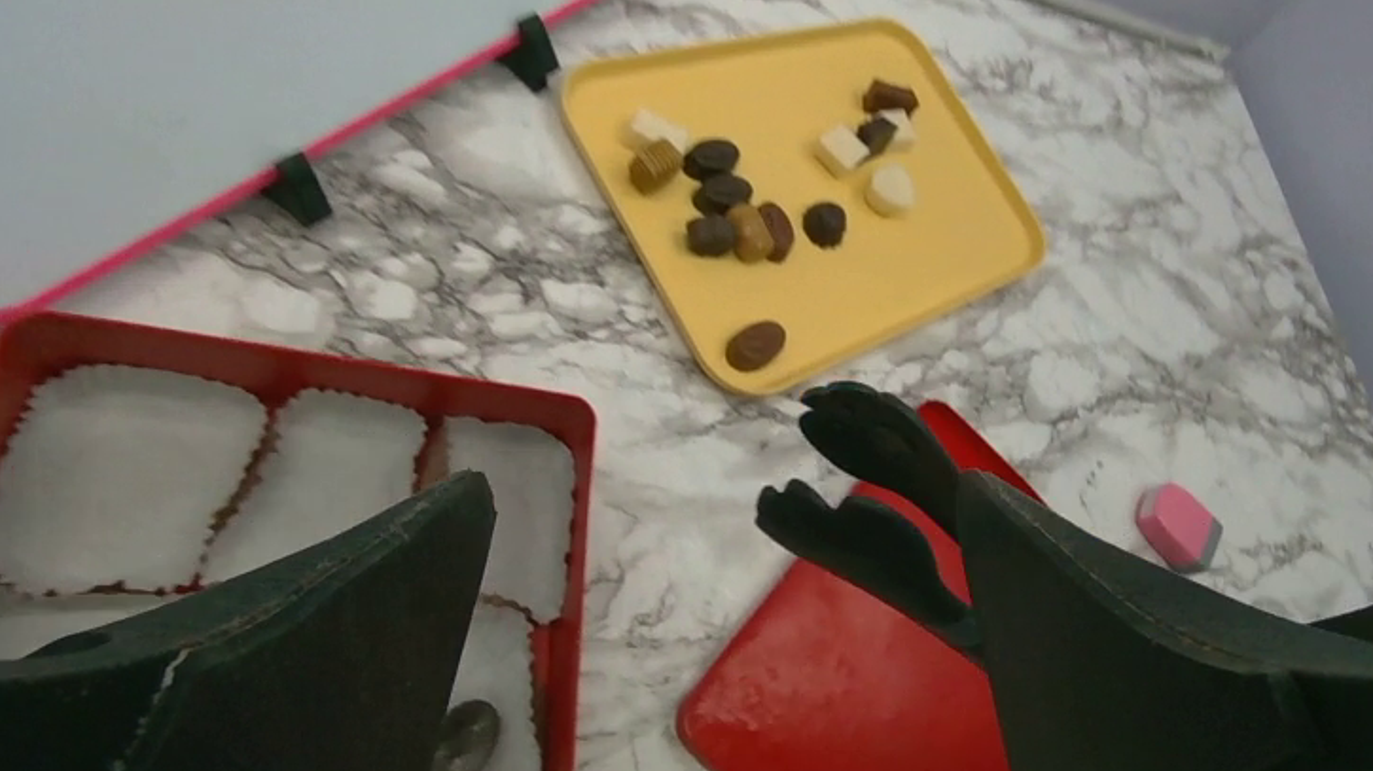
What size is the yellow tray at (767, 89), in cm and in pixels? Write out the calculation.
True size ≈ 22.0 cm
Opposite edges: (729, 43), (892, 336)
Apparent size = √((892 − 729)² + (336 − 43)²) = 335 px
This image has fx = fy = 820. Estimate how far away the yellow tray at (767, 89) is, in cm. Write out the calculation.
Distance from the camera = focal length × true size / apparent size = 820 × 22.0 / 335 = 53.9 cm
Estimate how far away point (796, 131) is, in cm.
53.8
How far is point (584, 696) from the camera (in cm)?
35.5
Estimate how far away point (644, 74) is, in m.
0.499
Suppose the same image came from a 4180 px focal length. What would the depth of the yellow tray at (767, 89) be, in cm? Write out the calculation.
Distance from the camera = focal length × true size / apparent size = 4180 × 22.0 / 335 = 274.5 cm
